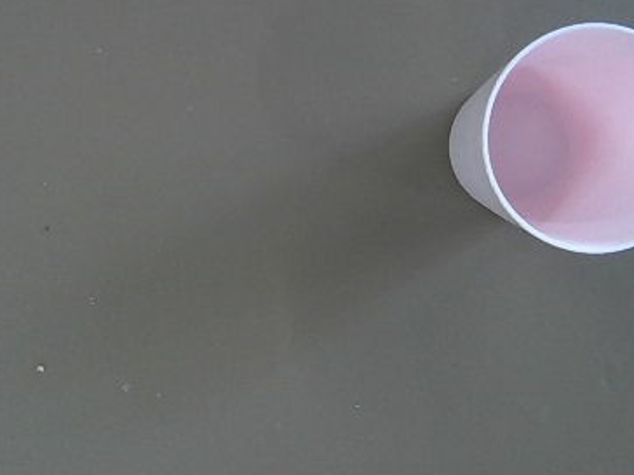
The z-distance from the camera to the pink cup seen at <587, 136> is 34 centimeters.
Pixel <403, 152> sits 36 centimeters from the camera.
The camera is separated from pixel <411, 329> by 36 centimeters.
As the crow flies, pixel <403, 152> to the pink cup seen at <587, 136> is 8 centimeters.
The straight-line distance between pixel <417, 254> and pixel <75, 474> is 18 centimeters.
From the lens, pixel <75, 474> is about 35 centimeters away.
In camera coordinates, pixel <263, 234> has a depth of 35 centimeters.
